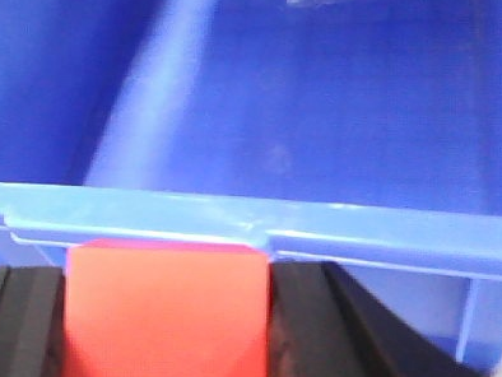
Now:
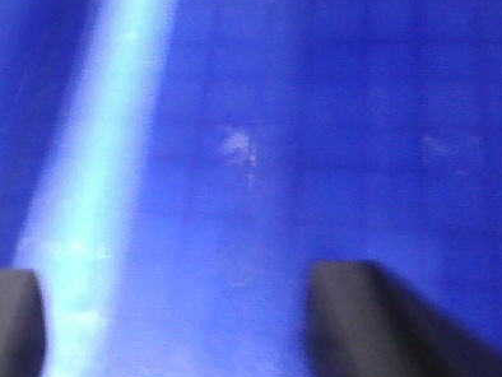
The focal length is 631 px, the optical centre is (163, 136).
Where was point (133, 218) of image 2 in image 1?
[198, 63]
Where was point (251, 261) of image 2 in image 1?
[274, 77]
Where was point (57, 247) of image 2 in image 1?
[148, 81]
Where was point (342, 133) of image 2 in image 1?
[339, 9]
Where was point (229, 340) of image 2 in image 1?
[257, 116]
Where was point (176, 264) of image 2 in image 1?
[225, 83]
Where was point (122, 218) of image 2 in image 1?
[191, 64]
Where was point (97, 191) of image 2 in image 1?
[175, 52]
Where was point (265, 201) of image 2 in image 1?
[286, 47]
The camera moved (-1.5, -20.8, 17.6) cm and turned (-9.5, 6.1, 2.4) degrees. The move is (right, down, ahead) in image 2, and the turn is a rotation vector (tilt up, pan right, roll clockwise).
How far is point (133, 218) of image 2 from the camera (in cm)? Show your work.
Match in image 1: (198, 63)
Lens distortion: small
Without the rotation = (198, 63) rotated by (9.5, -6.1, -2.4) degrees = (125, -46)
Shift in y = -46 - 218 = -264 px
Pixels from centre = -46 - 136 = -182 px
Depth = (focal length * move down - pixels from centre * move ahead) / shift = (631 * (-20.8) - (-182) * 17.6) / (-264) = (-13124.8 - (-3203.2)) / (-264) = -9921.6 / (-264) = 37.6 cm
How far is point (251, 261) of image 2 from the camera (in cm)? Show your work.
Match in image 1: (274, 77)
Lens distortion: small
Without the rotation = (274, 77) rotated by (9.5, -6.1, -2.4) degrees = (203, -33)
Shift in y = -33 - 261 = -294 px
Pixels from centre = -33 - 136 = -169 px
Depth = (focal length * move down - pixels from centre * move ahead) / shift = (631 * (-20.8) - (-169) * 17.6) / (-294) = (-13124.8 - (-2974.4)) / (-294) = -10150.4 / (-294) = 34.5 cm
